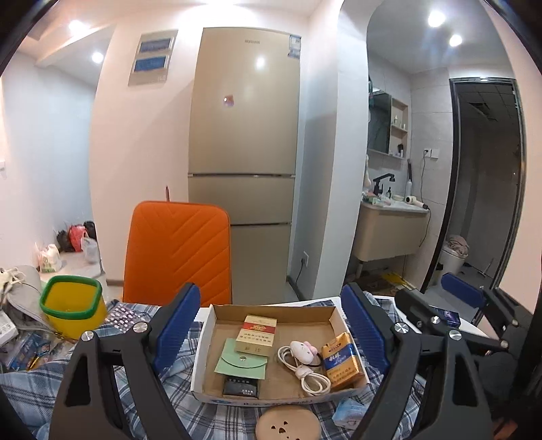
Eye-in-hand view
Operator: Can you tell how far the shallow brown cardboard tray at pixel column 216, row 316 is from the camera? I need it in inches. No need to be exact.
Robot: ~14in.
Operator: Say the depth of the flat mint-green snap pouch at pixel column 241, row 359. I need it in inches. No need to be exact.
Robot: ~10in.
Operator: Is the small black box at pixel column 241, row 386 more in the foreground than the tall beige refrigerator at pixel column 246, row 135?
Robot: Yes.
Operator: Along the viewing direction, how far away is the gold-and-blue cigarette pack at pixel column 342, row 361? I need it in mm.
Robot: ~254mm.
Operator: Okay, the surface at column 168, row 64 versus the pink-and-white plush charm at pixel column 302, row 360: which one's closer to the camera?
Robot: The pink-and-white plush charm at pixel column 302, row 360.
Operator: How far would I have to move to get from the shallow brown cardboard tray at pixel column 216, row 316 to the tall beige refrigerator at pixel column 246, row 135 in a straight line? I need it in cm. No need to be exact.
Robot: ~80cm.
